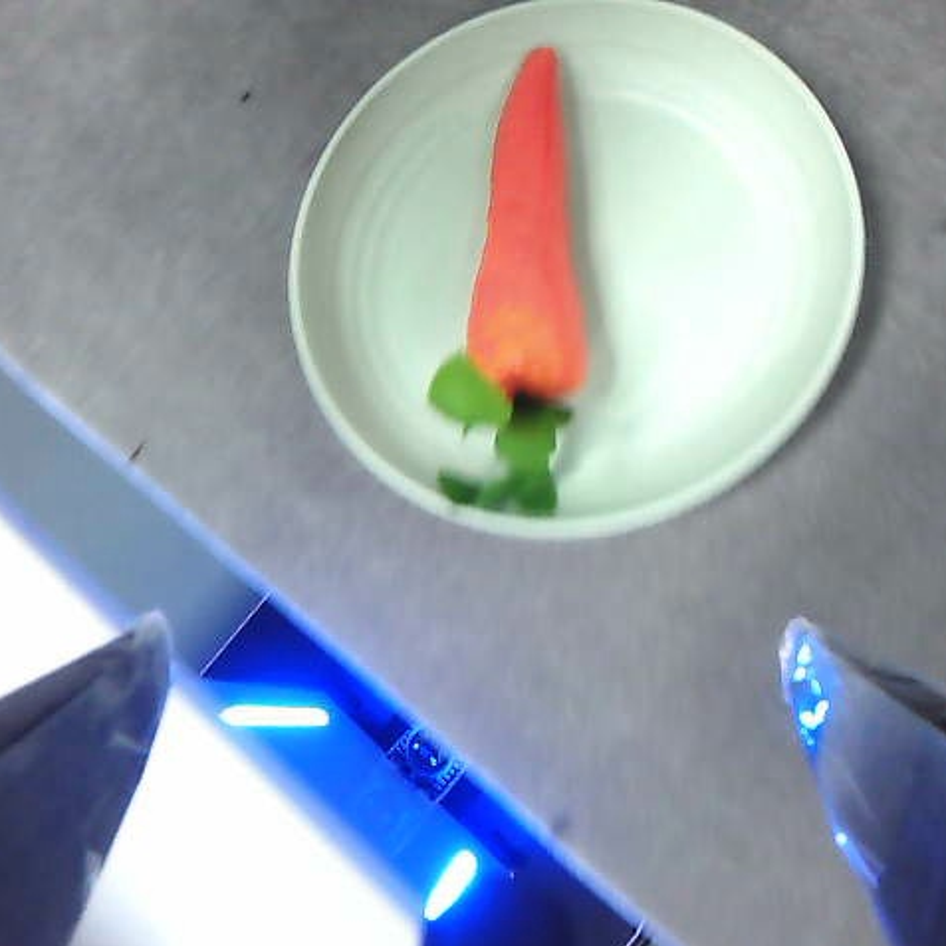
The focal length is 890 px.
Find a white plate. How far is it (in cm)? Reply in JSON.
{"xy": [716, 199], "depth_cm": 32.6}
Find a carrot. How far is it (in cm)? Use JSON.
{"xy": [528, 338], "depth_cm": 28.4}
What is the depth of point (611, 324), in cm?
32.8
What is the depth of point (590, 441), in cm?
32.3
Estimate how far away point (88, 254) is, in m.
0.381
